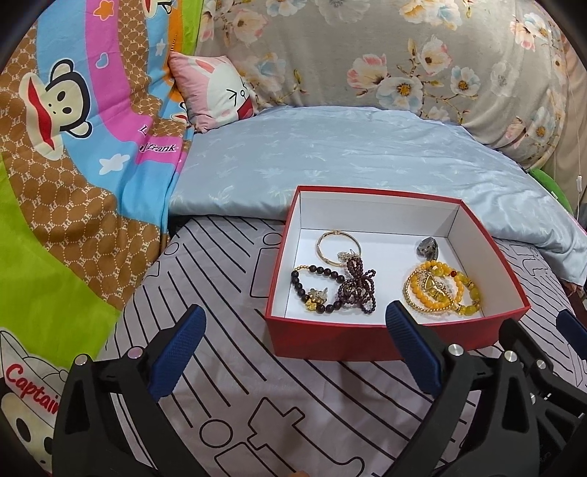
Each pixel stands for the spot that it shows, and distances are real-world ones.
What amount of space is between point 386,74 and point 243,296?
102.6cm

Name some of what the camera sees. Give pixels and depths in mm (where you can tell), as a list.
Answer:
- pink pillow (217, 87): 647 mm
- pale blue folded quilt (349, 161): 409 mm
- red box (330, 339): 138 mm
- cartoon blanket (73, 165)
- gold bangle (339, 246)
- floral duvet (403, 55)

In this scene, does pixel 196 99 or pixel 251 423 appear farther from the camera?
pixel 196 99

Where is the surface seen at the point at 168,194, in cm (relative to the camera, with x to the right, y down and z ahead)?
(-20.5, -7.2, 32.4)

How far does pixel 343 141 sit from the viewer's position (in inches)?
20.61

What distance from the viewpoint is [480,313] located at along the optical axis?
6.94 inches

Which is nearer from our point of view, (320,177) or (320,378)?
(320,378)

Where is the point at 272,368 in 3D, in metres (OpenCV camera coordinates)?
(-0.017, 0.107, 0.162)

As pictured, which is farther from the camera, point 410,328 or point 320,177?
point 320,177

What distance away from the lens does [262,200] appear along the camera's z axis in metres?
0.301

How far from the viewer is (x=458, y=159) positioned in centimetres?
49.2

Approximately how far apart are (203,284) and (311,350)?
0.141 metres

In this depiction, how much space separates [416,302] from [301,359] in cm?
13.1

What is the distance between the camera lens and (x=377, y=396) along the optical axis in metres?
0.136

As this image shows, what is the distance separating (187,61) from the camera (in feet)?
1.782

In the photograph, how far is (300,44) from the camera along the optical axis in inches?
27.03

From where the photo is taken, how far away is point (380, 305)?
0.207m

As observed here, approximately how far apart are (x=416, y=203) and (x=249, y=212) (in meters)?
0.226
